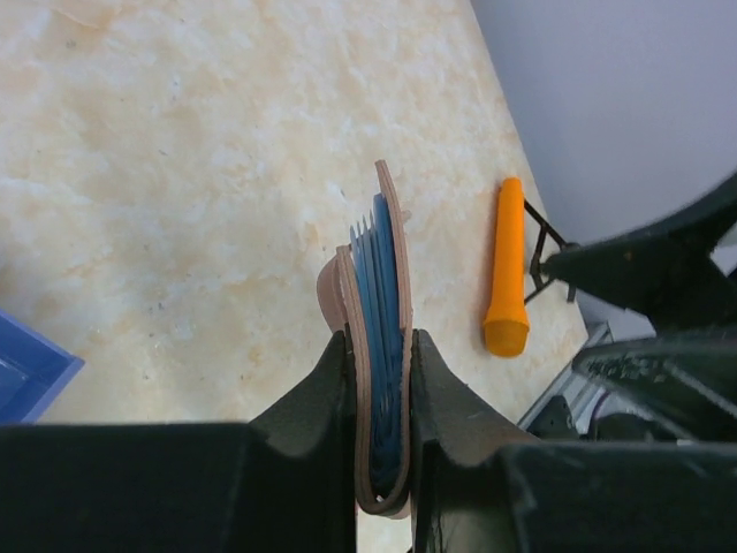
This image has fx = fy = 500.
Operator: What distance separates the credit cards seen at (x=382, y=302) from the camera?
Robot: 12.0 centimetres
Operator: What's the spatial distance between the surface at (x=465, y=189) and the credit cards seen at (x=382, y=302)?
Robot: 49.5 centimetres
Operator: depth check: the surface at (x=377, y=40) beyond the surface at (x=665, y=204)?
Robot: no
